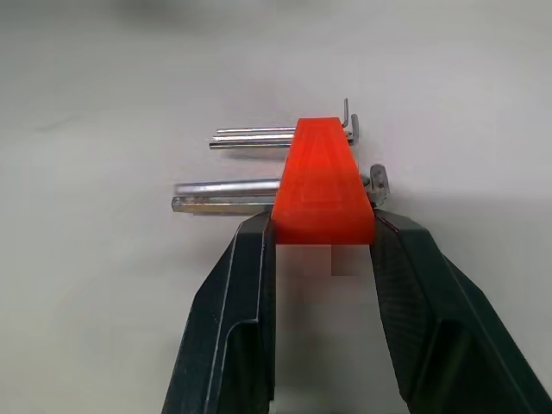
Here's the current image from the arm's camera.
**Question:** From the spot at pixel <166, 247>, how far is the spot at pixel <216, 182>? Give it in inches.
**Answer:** 1.1 in

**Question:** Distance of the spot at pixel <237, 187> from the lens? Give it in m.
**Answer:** 0.113 m

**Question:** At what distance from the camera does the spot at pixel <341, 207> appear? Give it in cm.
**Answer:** 8.7 cm

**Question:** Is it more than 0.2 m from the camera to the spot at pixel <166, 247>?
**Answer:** No

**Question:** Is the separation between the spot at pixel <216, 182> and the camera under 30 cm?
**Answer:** Yes

